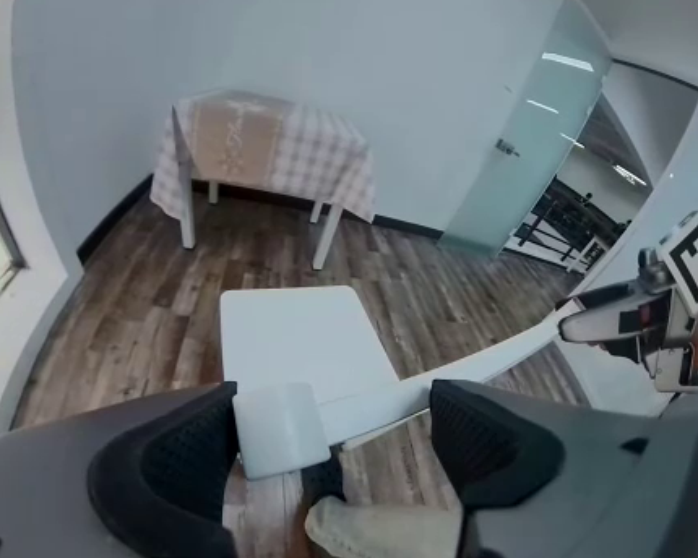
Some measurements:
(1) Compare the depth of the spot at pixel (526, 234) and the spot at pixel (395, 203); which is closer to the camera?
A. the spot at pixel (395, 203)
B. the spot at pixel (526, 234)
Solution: A. the spot at pixel (395, 203)
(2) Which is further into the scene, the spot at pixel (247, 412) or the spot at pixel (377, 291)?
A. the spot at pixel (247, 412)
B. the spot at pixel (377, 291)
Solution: B. the spot at pixel (377, 291)
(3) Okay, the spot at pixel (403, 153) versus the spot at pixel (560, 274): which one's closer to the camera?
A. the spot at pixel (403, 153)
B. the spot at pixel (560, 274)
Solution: A. the spot at pixel (403, 153)
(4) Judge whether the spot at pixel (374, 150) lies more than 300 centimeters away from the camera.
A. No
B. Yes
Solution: A. No
